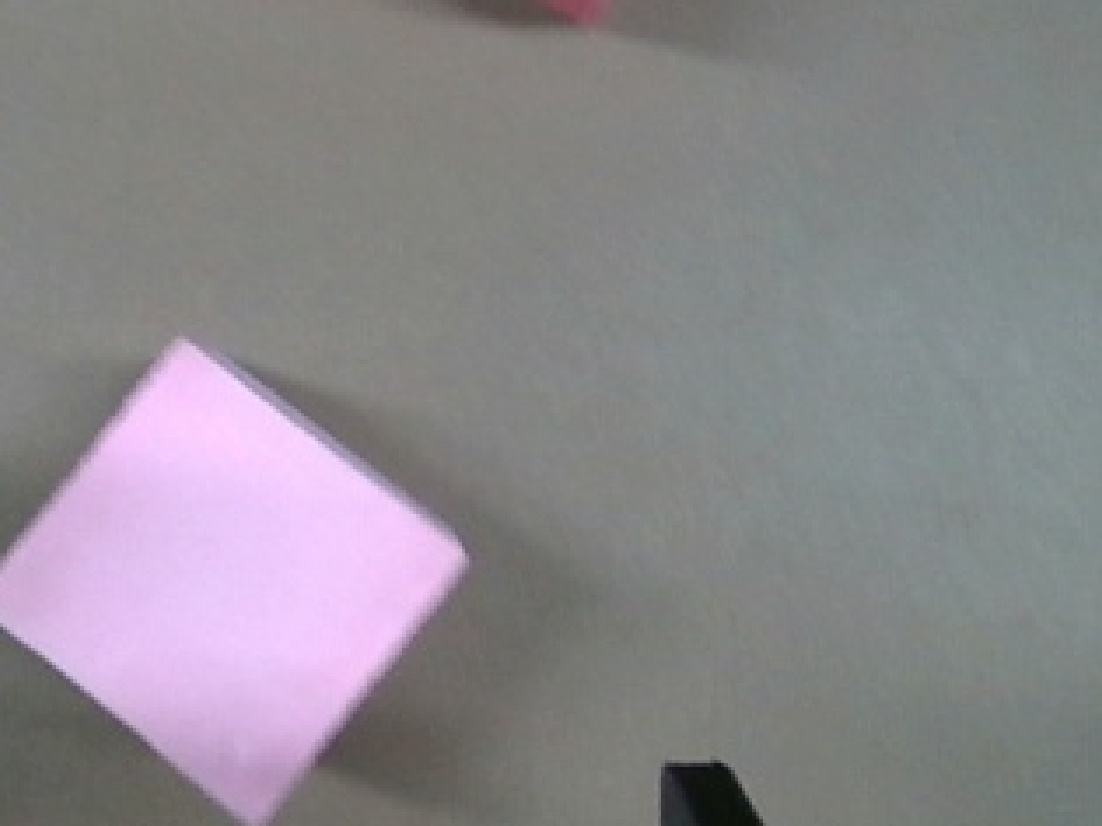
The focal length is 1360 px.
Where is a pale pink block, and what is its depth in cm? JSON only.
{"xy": [225, 579], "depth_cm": 23.3}
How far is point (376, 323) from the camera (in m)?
0.296
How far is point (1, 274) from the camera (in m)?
0.302
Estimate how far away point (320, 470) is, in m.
0.234
